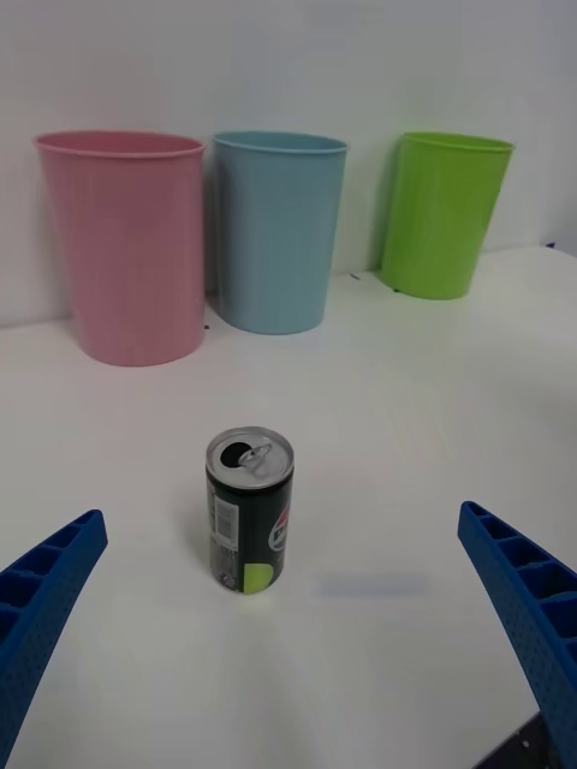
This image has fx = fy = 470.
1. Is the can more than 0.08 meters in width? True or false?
False
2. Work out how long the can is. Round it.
0.11 meters
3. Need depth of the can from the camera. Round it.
0.27 meters
